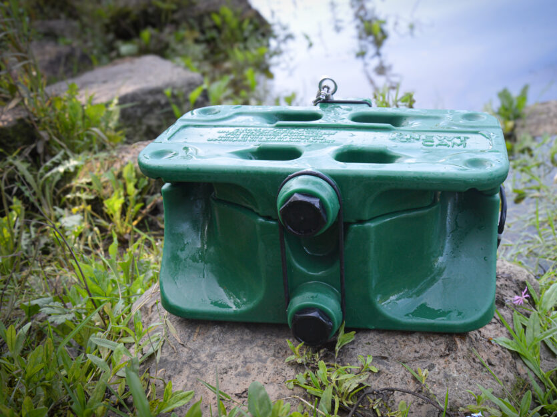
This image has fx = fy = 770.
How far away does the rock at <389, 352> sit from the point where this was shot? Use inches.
30.6 in

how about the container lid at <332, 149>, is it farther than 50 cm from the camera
Yes

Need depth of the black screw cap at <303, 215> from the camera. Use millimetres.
683 mm

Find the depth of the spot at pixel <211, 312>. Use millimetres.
784 mm

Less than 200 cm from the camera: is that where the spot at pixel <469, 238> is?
Yes

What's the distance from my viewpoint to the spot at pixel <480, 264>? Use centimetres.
79.5 cm

